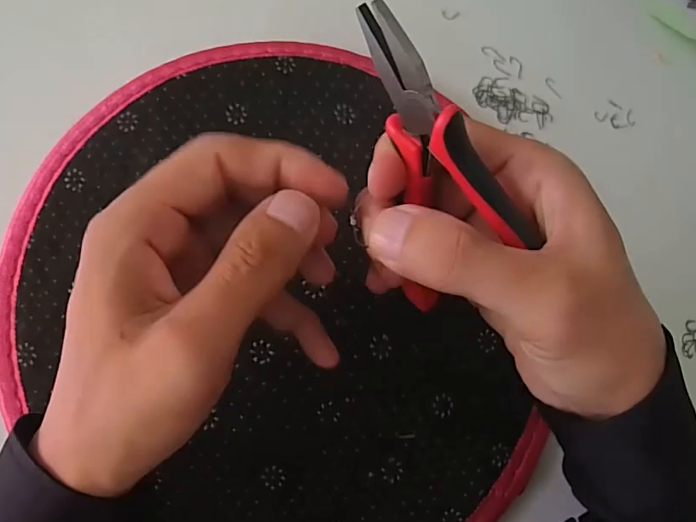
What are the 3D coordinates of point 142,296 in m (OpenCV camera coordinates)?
(-0.060, 0.010, 0.144)

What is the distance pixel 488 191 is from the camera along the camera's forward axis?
161mm

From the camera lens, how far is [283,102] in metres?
0.271

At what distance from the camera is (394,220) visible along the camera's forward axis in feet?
0.535

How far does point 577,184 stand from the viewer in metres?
0.164

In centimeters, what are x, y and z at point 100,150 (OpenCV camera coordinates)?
(-12.4, -5.9, 24.4)

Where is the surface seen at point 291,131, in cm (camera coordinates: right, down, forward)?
(-2.8, -6.8, 26.8)

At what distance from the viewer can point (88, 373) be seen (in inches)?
5.36

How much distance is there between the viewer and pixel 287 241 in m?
0.157

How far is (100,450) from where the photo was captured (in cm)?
13.5

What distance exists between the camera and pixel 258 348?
0.783ft

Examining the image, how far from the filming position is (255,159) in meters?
0.163
